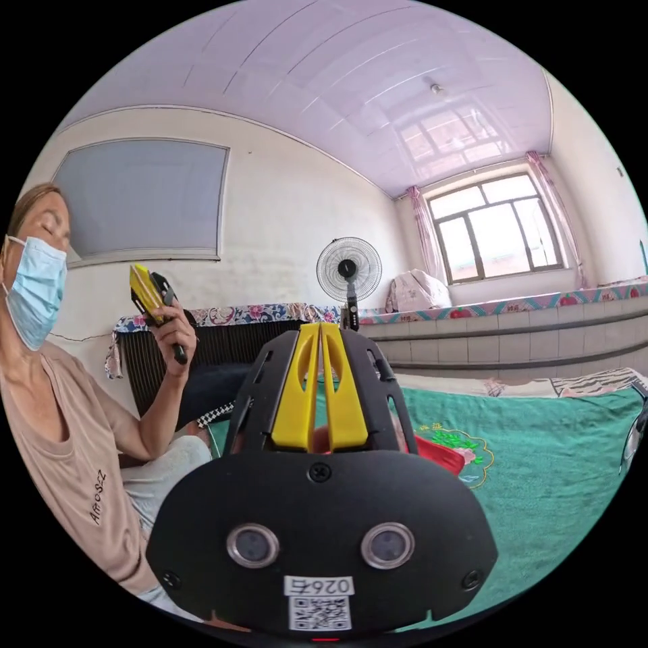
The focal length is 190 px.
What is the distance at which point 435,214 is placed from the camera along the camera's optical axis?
3200mm

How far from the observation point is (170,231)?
3.500ft

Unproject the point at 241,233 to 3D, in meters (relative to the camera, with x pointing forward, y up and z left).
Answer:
(1.498, 0.865, 0.757)

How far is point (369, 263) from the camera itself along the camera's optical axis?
140.9cm

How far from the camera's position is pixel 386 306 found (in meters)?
2.82

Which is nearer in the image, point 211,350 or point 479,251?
point 211,350

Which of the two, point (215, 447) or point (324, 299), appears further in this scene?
point (324, 299)

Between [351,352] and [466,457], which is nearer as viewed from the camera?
[351,352]

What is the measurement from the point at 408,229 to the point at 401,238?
302 millimetres

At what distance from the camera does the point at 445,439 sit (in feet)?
1.51

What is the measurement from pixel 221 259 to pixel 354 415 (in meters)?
1.70

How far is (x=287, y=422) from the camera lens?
66 millimetres

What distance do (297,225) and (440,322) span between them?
1.73 metres

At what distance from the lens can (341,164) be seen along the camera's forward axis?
2.55 metres

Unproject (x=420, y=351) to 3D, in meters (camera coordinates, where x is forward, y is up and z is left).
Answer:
(1.562, -0.187, -0.840)

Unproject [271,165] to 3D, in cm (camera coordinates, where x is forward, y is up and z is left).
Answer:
(169.0, 193.2, 63.7)

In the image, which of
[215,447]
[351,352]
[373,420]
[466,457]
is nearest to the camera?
[373,420]

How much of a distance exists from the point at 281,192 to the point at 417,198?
3.00m

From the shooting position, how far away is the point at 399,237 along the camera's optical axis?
3.42m

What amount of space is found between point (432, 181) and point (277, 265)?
3.81m

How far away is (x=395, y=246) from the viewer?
3286 millimetres

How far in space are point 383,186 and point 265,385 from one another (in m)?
4.51

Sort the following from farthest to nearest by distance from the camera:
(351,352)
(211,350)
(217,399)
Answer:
(211,350)
(217,399)
(351,352)
